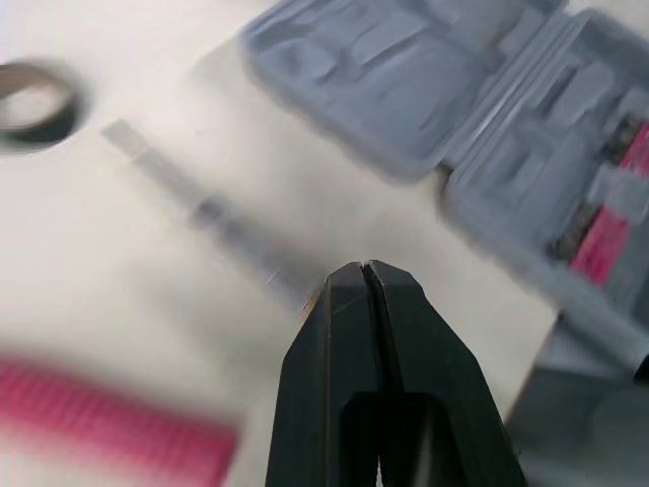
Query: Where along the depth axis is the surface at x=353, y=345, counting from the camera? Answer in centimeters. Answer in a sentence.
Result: The camera sees the surface at x=353, y=345 at a depth of 6.5 centimeters.
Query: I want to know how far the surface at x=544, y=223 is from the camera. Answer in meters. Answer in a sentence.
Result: The surface at x=544, y=223 is at a depth of 0.203 meters.
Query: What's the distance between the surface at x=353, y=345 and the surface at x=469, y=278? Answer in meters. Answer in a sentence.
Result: The surface at x=353, y=345 and the surface at x=469, y=278 sit about 0.138 meters from each other.
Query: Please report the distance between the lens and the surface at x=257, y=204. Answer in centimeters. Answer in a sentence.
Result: The surface at x=257, y=204 sits 18.6 centimeters from the camera.
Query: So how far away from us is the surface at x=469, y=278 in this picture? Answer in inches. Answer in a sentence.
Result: The distance from the camera to the surface at x=469, y=278 is 7.4 inches.
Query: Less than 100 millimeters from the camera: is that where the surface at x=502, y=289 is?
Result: No.
